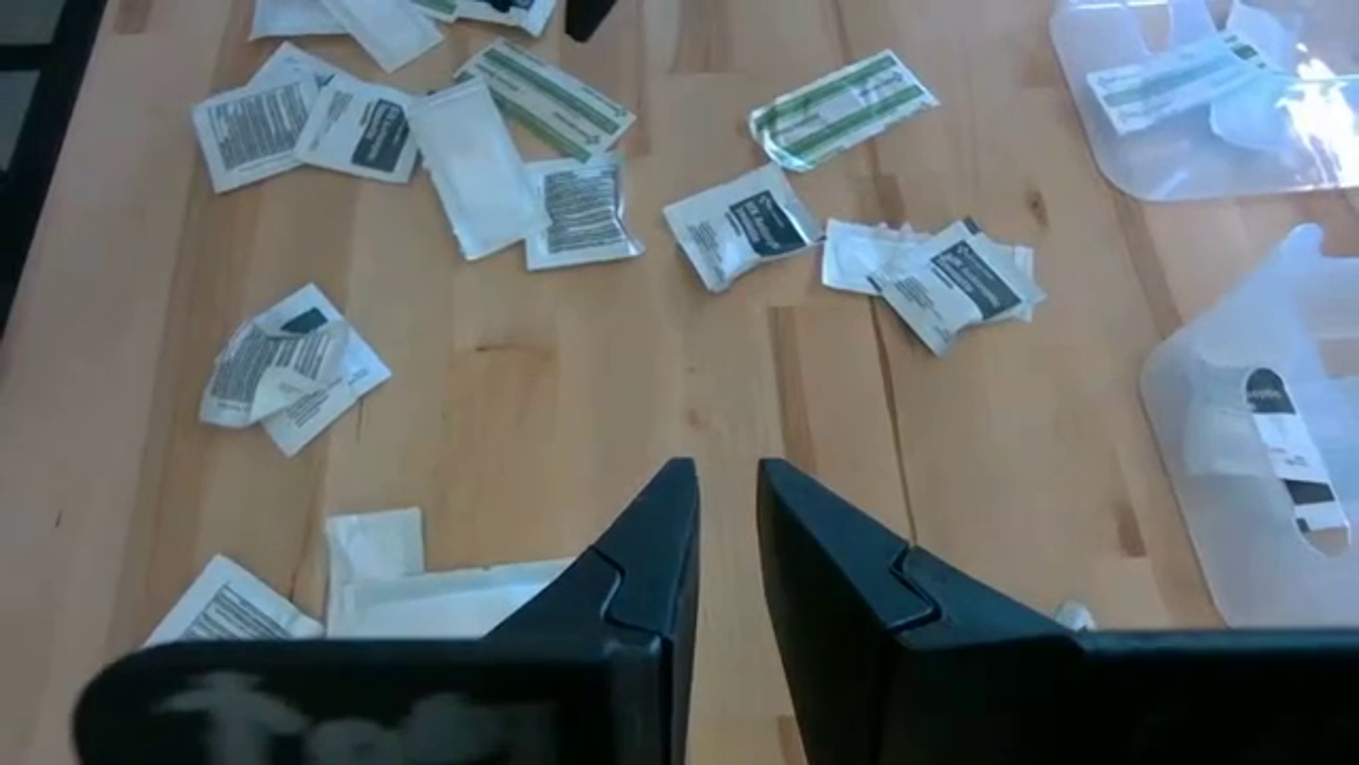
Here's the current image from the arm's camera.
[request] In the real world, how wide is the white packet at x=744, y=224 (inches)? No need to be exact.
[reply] approximately 2 inches
